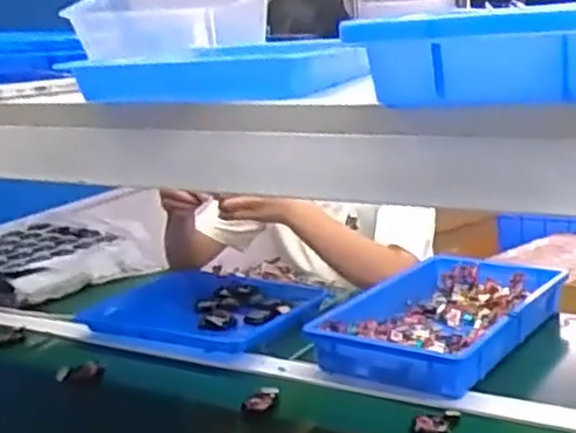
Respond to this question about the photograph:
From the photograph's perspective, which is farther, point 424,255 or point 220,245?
point 220,245

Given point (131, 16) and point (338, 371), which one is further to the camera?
point (338, 371)

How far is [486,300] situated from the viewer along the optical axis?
44.76 inches

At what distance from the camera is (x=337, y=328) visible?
1.020m

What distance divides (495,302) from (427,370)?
255mm

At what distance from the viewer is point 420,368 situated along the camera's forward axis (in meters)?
0.921

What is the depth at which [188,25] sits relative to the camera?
69.7 centimetres

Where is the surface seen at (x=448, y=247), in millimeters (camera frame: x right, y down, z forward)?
(531, 103, 2513)

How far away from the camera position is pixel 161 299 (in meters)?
1.312

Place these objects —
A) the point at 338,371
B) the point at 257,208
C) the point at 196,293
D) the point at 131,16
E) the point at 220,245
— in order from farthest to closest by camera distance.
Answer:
the point at 220,245
the point at 196,293
the point at 257,208
the point at 338,371
the point at 131,16

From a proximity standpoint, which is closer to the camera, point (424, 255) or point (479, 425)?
point (479, 425)

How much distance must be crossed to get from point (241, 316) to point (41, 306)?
15.06 inches

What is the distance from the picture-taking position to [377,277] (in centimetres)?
118.8

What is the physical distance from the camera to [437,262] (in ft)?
4.075

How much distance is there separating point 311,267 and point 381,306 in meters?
0.268

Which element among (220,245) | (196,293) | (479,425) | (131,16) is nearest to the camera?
(131,16)

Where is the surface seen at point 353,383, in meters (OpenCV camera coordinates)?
(0.088, 0.215, 1.004)

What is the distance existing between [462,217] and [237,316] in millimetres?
1493

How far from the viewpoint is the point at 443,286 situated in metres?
1.198

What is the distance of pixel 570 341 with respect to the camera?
110.8 centimetres

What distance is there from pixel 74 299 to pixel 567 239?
181.1 centimetres

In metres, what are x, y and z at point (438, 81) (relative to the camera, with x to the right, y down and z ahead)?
(0.073, -0.064, 0.369)

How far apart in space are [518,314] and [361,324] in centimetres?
20.8
